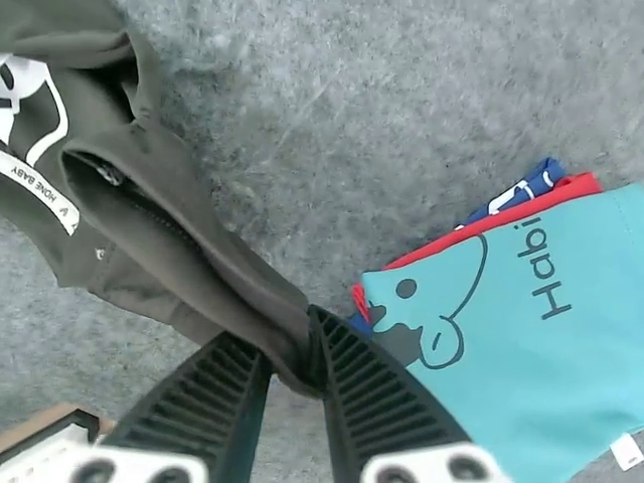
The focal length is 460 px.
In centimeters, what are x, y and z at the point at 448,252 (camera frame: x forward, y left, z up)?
(23.5, -6.7, -0.7)

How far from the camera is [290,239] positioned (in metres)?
0.27

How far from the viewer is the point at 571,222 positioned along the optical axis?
0.25 m

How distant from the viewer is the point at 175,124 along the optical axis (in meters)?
0.24

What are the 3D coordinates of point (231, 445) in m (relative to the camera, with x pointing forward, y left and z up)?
(0.084, 0.016, -0.038)

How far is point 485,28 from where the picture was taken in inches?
10.28

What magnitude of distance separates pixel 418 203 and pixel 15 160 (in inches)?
8.36

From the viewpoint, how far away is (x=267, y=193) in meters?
0.26

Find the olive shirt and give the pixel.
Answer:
[151, 231]

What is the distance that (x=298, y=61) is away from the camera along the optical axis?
0.25 metres

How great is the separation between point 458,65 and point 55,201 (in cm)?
22.5

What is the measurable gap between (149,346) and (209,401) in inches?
7.50

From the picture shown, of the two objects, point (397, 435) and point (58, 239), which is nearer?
point (397, 435)

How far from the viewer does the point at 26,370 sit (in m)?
0.26

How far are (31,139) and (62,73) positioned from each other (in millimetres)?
34

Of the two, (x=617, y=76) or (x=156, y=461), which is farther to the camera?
(x=617, y=76)

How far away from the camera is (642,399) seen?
0.24m

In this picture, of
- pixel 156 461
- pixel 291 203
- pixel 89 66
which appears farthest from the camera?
pixel 291 203

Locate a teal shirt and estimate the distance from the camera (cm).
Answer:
(523, 333), 23.8 cm
